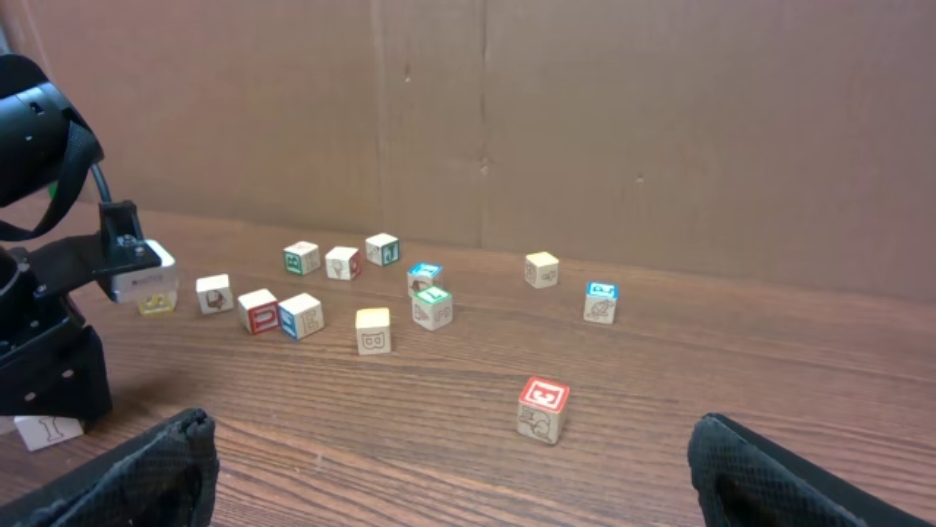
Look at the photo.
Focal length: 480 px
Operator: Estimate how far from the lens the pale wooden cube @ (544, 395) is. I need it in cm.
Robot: About 33.5 cm.
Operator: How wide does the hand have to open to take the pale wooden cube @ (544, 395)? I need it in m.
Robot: It's about 0.032 m across.
